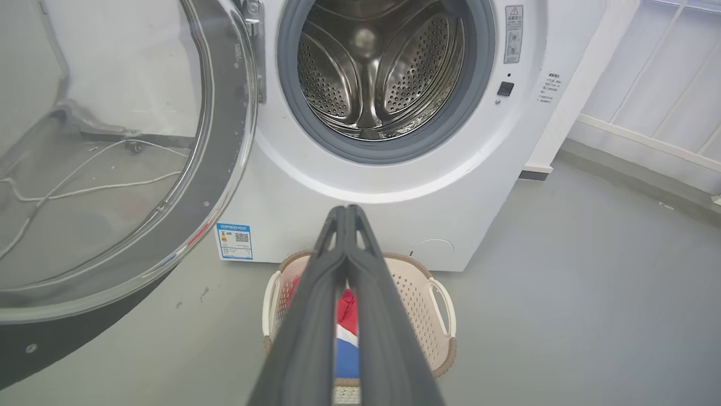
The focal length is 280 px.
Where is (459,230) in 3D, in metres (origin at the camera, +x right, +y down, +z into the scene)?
(0.234, 0.081, 0.630)

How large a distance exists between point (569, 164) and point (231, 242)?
1.724 m

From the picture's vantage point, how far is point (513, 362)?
57.2 cm

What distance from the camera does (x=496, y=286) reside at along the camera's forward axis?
2.414 feet

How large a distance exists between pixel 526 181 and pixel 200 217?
4.365 ft

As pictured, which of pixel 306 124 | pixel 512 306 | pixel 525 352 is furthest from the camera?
pixel 512 306

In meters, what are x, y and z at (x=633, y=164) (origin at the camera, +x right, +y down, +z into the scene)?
(1.580, -0.172, 1.504)

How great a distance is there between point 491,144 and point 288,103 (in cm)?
37.4

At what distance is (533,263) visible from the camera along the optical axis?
0.824 m

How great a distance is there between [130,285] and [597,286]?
1067mm

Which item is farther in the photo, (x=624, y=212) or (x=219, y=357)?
(x=624, y=212)

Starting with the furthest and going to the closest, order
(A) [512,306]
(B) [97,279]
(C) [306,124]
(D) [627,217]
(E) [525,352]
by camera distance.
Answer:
1. (D) [627,217]
2. (A) [512,306]
3. (E) [525,352]
4. (C) [306,124]
5. (B) [97,279]

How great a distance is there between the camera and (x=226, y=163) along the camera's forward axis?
1.077 ft

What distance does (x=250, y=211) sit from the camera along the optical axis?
561mm

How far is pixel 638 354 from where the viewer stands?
0.614 m

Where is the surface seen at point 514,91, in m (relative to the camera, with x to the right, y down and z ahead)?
(0.268, -0.176, 0.464)

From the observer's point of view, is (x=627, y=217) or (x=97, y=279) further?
(x=627, y=217)

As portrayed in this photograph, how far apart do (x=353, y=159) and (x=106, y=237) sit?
1.219ft

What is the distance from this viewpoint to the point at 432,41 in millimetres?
755

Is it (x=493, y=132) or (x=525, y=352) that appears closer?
(x=493, y=132)

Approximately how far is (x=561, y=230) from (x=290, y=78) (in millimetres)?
1057

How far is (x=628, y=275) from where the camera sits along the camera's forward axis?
2.722ft

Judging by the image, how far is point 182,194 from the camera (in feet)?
1.049
